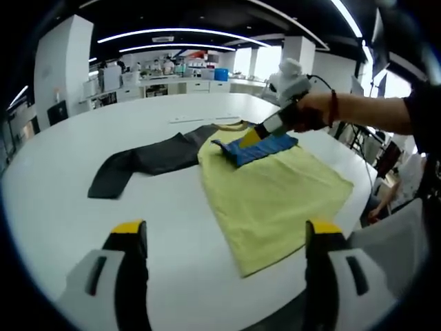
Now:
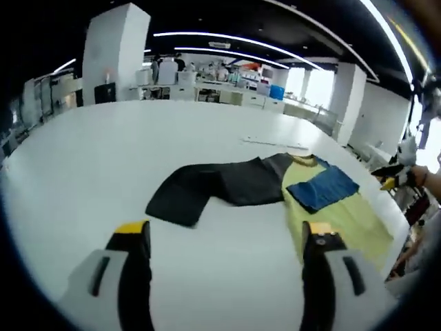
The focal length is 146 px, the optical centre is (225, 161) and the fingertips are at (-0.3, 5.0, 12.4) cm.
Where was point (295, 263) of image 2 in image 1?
[208, 216]
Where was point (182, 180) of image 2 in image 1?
[113, 165]
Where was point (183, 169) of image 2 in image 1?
[114, 156]
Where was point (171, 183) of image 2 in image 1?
[106, 170]
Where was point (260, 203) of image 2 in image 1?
[176, 168]
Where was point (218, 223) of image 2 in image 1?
[139, 191]
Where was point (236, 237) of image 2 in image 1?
[151, 199]
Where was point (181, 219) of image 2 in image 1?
[109, 194]
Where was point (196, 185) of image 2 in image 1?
[121, 166]
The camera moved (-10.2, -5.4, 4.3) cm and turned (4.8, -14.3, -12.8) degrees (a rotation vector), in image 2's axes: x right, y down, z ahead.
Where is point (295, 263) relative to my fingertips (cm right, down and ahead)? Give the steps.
In image 1: (208, 216)
Lens distortion: too large to triangulate
Estimated depth ~ 16.1 cm
Right of the camera ~ 10.6 cm
Down from the camera ~ 15.5 cm
Offset = (right, down, depth) - fingertips = (10.6, 15.5, 16.1) - (-0.3, 5.0, 12.4) = (10.9, 10.5, 3.7) cm
Would the fingertips close on that exact spot? no
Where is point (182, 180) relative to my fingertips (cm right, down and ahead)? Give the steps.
In image 1: (113, 165)
Lens distortion: too large to triangulate
Estimated depth ~ 27.2 cm
Right of the camera ~ -8.2 cm
Down from the camera ~ 3.6 cm
Offset = (right, down, depth) - fingertips = (-8.2, 3.6, 27.2) - (-0.3, 5.0, 12.4) = (-7.9, -1.4, 14.8) cm
Would the fingertips close on that exact spot? no
